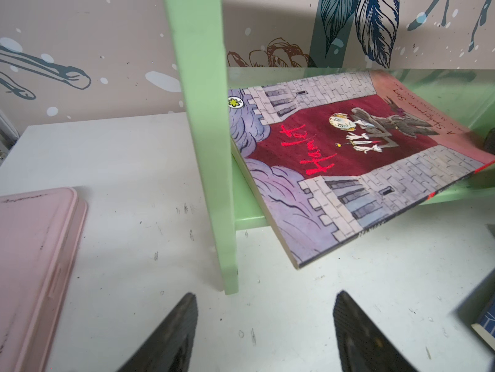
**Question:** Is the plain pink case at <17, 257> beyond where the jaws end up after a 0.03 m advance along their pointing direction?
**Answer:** Yes.

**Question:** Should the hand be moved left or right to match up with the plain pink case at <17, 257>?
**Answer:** Left!

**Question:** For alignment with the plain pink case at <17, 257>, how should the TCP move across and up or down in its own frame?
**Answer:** Left 0.216 m, down 0.050 m.

